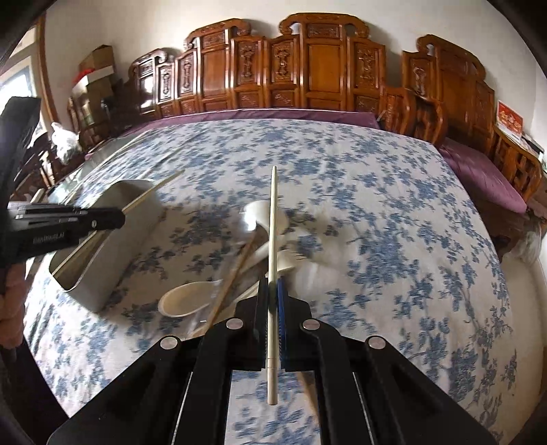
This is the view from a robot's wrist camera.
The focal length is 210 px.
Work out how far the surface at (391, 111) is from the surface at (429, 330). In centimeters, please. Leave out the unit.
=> 87.6
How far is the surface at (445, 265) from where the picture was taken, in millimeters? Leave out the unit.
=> 197
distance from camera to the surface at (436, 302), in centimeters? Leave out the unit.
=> 16.9
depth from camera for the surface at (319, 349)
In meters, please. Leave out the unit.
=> 0.066
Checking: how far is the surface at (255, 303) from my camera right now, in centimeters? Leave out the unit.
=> 9.6
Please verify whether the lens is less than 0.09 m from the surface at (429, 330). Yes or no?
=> no
